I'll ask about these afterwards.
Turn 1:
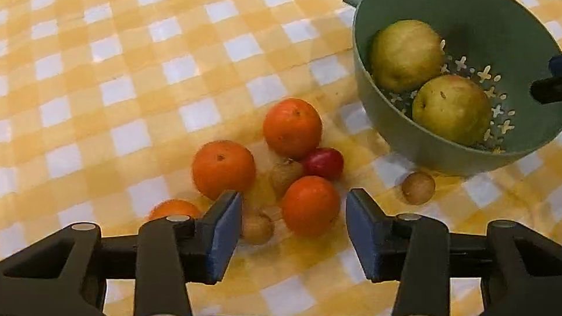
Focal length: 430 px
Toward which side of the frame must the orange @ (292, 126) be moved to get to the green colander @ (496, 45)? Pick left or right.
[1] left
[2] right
2
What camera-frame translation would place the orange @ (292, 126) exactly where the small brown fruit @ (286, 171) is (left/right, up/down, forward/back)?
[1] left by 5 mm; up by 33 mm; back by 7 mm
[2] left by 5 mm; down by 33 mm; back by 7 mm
2
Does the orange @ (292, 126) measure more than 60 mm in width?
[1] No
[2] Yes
1
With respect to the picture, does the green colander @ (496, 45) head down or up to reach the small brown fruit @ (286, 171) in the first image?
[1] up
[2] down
2
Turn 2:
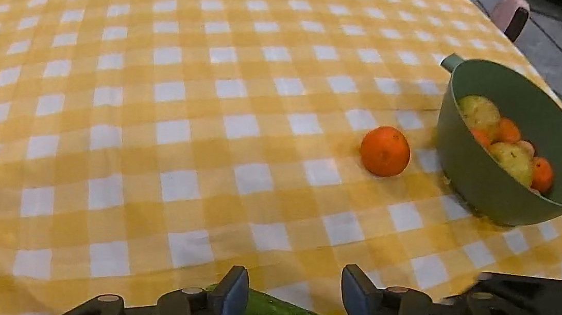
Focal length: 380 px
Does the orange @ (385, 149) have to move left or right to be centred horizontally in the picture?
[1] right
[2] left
2
